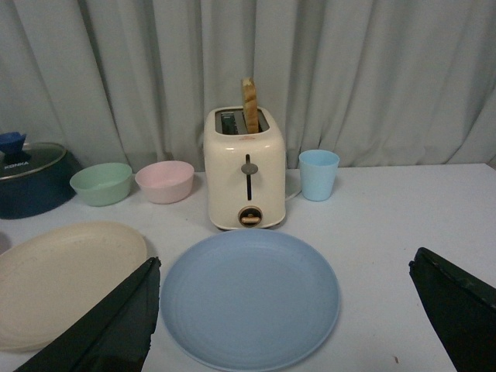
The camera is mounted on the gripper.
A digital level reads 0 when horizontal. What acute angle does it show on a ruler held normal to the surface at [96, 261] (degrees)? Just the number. 89
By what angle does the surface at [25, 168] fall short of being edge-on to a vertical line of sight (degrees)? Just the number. 83
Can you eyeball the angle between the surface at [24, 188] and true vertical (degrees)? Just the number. 6
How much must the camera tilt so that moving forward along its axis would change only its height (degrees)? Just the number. 61
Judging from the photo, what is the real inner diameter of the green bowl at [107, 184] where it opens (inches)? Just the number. 4.2
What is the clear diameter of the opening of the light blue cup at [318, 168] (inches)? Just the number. 3.0
